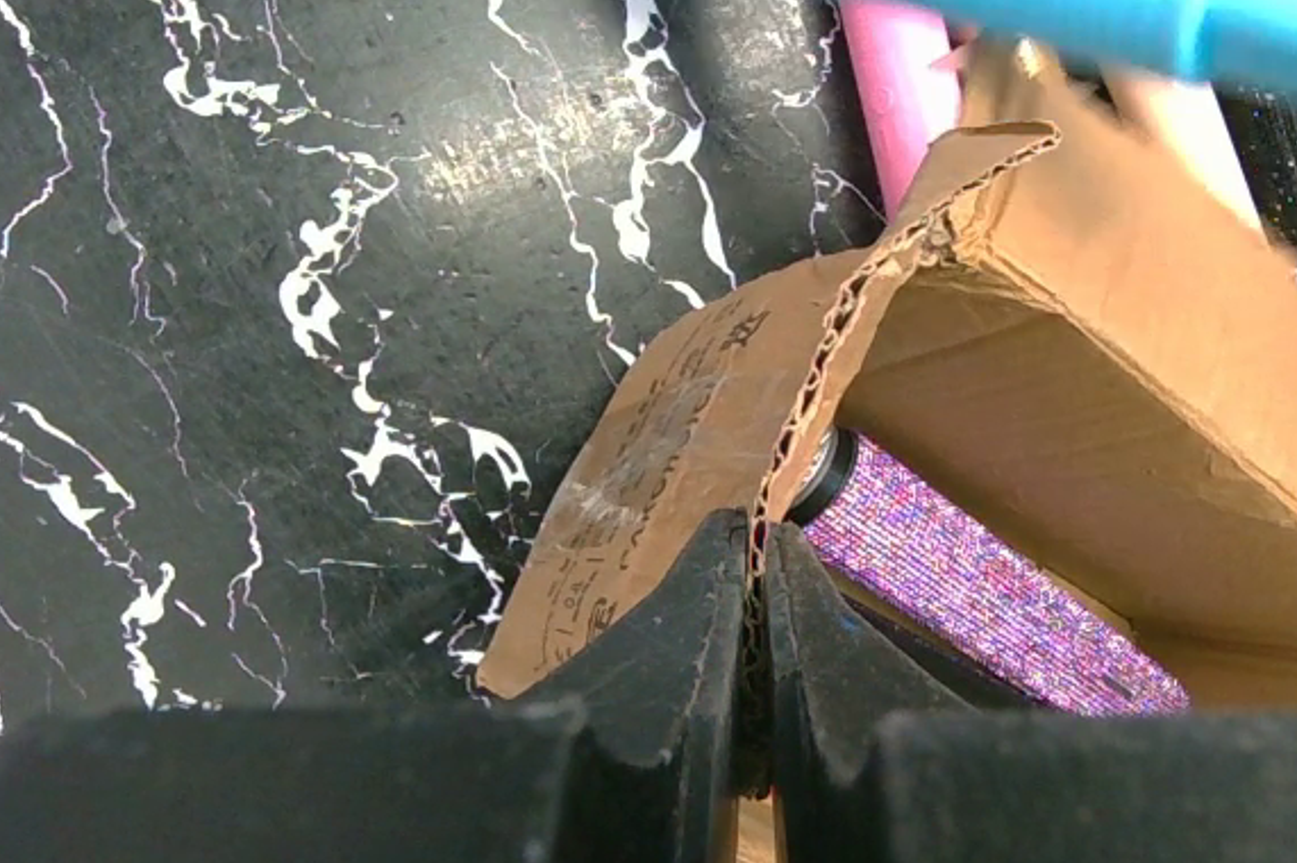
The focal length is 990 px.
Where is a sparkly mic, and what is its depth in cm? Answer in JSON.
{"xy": [889, 532], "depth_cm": 30.0}
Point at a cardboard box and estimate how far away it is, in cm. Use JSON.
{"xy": [1077, 346], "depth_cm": 23.4}
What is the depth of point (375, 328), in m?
0.316
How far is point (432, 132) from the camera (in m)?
0.315
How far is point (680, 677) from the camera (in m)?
0.084
